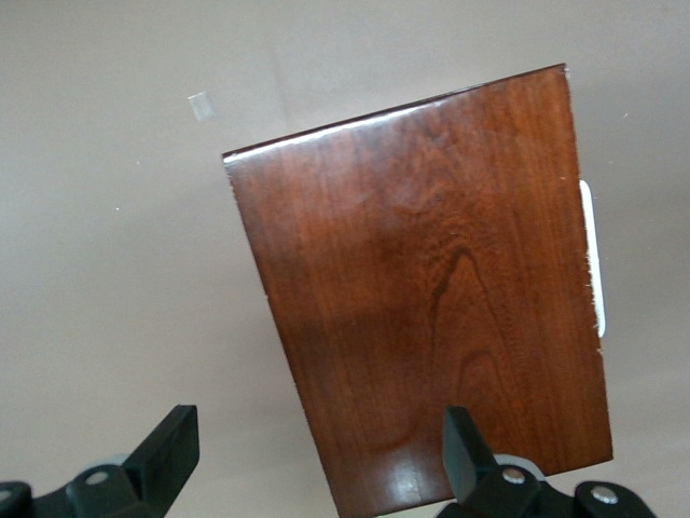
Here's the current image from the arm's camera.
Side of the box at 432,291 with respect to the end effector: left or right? right
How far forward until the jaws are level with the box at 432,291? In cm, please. 17.1
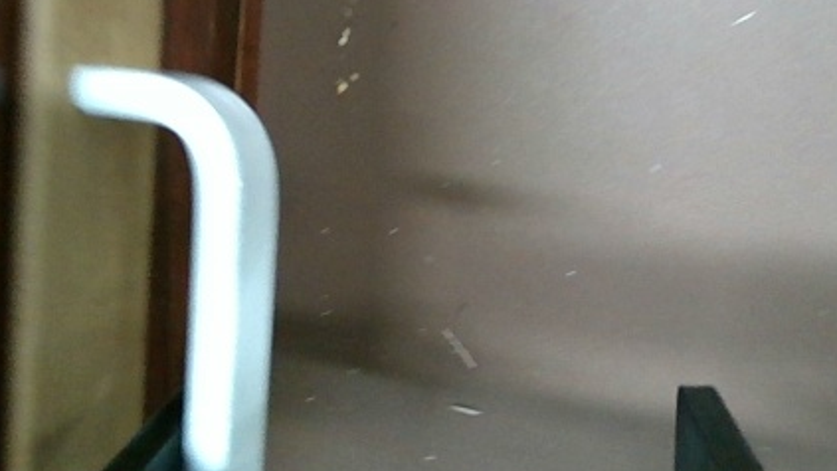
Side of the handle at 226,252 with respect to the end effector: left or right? left
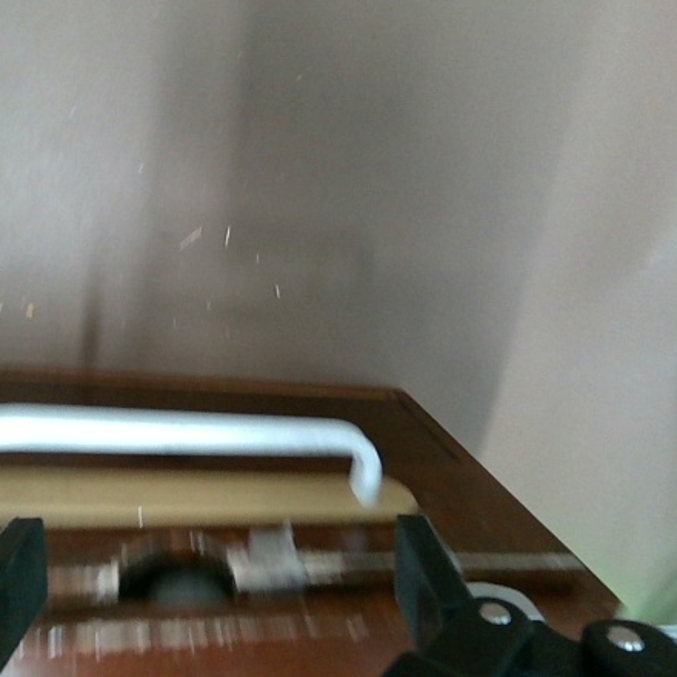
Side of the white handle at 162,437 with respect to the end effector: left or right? left
